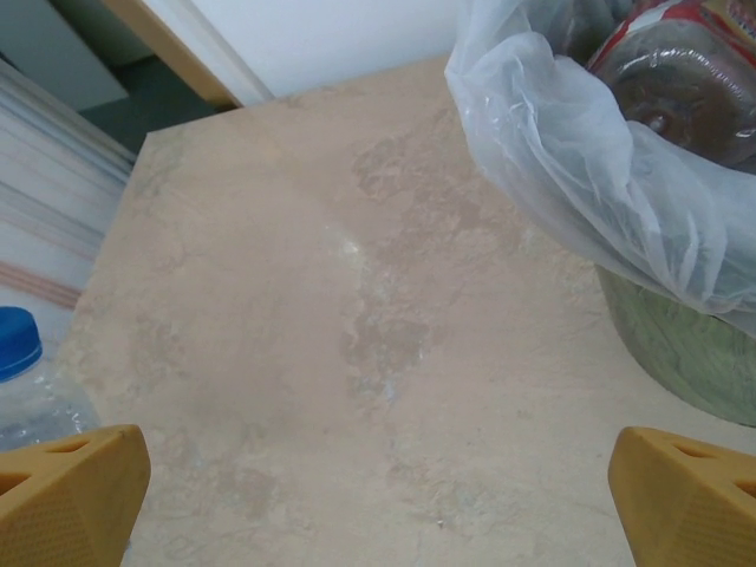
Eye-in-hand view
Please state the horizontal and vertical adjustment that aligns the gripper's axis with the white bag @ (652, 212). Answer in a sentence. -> It's 0.064 m to the right and 0.038 m up in the gripper's frame.
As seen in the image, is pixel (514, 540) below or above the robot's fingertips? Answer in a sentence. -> Pixel (514, 540) appears below the robot's fingertips in the image.
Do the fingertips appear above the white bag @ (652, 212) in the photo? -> No.
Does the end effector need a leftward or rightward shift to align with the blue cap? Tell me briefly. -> From what I can see, left.
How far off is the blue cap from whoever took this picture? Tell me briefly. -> Estimated at 0.187 m.
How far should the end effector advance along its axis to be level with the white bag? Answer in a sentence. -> That'd be 0.036 m.
